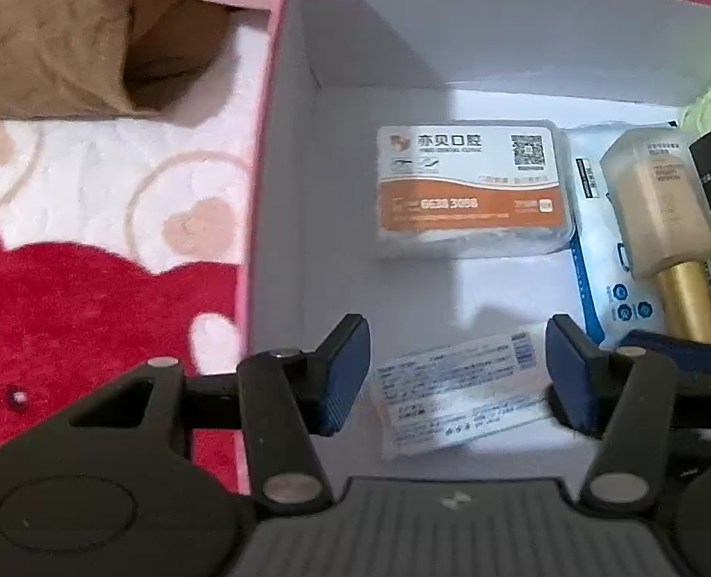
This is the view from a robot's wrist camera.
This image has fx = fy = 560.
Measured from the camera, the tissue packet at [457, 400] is 0.223 m away.
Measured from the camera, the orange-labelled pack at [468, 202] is 0.228 m away.
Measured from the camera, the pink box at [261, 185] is 0.160 m away.
